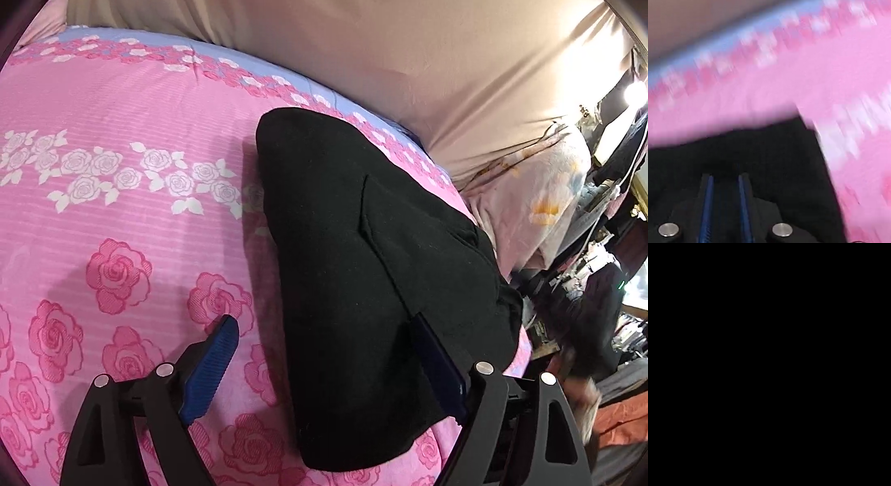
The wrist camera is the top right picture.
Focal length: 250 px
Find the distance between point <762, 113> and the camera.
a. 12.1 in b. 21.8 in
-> a
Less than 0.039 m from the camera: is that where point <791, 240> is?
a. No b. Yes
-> a
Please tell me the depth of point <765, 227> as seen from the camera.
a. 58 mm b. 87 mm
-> b
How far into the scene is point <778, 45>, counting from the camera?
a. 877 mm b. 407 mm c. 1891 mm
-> b
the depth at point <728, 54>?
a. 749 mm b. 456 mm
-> b
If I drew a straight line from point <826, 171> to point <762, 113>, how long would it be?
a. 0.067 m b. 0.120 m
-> b
